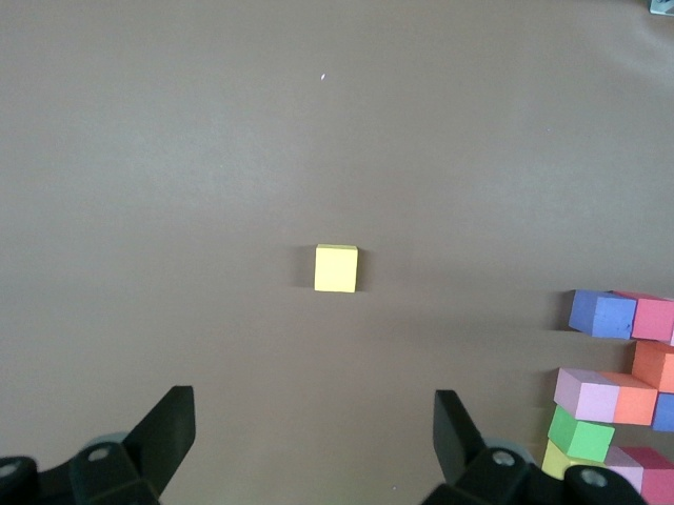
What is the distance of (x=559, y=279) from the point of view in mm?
658

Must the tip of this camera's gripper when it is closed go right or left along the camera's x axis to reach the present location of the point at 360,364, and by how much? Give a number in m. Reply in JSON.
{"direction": "right", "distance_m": 0.044}

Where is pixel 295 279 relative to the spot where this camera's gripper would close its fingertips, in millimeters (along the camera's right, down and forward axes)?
(-61, -27, 489)

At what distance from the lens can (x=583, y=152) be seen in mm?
634

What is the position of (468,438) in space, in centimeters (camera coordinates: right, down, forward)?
(3.7, 5.2, 11.7)

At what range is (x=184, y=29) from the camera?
60.9 centimetres

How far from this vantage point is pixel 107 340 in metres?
0.663

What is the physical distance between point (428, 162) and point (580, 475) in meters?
0.577

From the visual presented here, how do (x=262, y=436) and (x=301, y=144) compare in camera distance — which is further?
(x=262, y=436)

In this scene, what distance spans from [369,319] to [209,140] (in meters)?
0.377

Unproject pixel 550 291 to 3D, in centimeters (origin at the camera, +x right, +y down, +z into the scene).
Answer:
(34.2, 5.7, 66.0)

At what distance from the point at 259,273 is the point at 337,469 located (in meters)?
0.362

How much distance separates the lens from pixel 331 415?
0.680 metres

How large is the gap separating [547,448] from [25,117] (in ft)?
3.275

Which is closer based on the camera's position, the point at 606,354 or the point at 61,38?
the point at 61,38

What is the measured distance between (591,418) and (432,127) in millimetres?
511

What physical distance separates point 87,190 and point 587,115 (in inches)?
31.01

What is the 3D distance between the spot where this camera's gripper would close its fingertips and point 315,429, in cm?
56.8

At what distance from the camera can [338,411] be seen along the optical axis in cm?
68.0

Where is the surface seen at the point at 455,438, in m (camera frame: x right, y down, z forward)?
(0.035, 0.054, 0.122)

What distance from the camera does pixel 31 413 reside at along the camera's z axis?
67.6 centimetres

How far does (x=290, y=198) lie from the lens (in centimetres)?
63.9

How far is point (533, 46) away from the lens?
61.6cm

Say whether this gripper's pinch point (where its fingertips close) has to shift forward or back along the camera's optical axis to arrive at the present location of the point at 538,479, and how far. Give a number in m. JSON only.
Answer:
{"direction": "back", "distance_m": 0.061}
